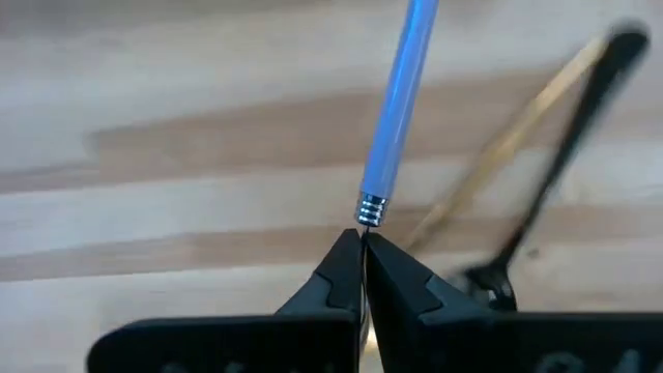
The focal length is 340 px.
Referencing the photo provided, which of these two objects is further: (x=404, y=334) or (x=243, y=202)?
(x=243, y=202)

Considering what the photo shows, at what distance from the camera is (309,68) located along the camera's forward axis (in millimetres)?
163

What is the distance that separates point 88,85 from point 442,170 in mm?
182

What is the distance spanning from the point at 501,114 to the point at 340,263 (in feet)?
0.40

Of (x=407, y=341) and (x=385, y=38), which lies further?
(x=385, y=38)

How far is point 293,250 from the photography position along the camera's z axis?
0.548 ft

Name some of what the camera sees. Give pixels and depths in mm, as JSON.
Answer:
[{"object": "lilac-handled spoon", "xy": [399, 104], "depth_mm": 105}, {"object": "black spoon", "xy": [549, 187], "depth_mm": 159}, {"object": "gold spoon", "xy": [508, 136], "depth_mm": 159}]

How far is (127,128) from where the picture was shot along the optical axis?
0.17 metres

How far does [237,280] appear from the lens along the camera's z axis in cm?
16.9

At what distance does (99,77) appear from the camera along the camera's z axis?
0.550ft

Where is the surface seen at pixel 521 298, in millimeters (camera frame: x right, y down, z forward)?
(90, 55, 163)

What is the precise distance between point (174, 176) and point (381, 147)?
0.12 meters

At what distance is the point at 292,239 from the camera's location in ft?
0.55

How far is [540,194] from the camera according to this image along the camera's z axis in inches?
6.29

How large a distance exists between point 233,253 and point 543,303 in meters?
0.15

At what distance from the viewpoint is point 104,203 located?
0.17m

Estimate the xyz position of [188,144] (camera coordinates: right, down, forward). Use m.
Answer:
(-0.075, -0.021, 0.167)

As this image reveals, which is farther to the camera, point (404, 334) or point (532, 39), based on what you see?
point (532, 39)
